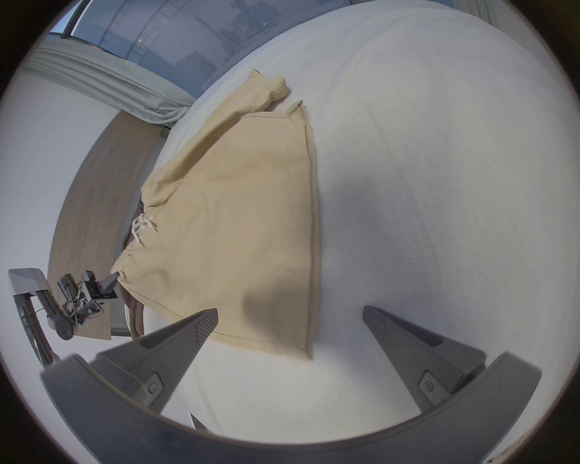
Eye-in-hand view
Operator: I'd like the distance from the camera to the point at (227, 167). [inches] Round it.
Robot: 7
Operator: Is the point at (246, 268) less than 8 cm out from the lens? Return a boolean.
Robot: False
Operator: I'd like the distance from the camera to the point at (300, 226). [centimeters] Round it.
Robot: 11
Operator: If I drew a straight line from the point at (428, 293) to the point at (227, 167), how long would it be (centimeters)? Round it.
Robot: 22
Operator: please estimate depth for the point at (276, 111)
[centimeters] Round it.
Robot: 17
